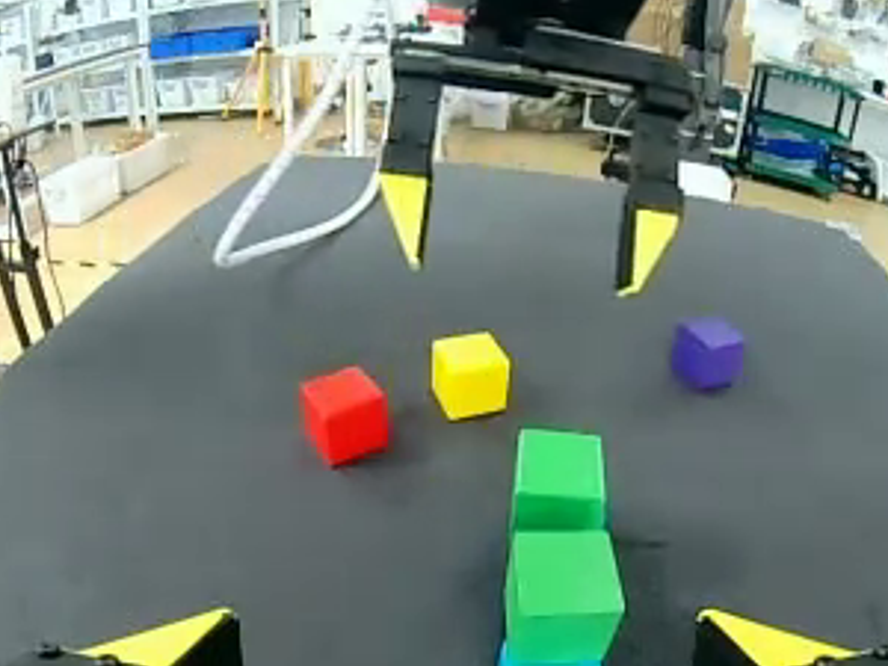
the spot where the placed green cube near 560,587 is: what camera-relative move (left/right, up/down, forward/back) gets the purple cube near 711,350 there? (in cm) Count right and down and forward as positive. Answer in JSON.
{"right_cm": -10, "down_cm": 8, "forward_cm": -17}
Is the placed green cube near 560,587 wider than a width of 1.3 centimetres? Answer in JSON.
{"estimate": true}
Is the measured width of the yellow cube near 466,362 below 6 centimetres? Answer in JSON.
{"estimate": true}
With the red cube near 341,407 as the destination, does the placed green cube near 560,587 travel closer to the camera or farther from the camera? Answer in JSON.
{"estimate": "farther"}
